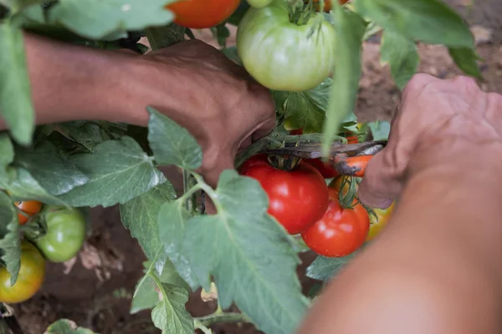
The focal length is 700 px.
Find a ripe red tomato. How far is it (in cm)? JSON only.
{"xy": [290, 192], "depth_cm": 58.5}
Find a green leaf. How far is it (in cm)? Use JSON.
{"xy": [344, 73], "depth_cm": 38.5}
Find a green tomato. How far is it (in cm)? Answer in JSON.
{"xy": [62, 233], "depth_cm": 66.9}
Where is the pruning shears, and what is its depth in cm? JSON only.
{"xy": [336, 155], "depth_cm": 54.6}
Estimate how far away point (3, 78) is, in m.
0.40
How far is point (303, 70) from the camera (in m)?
0.48
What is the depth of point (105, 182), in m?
0.52
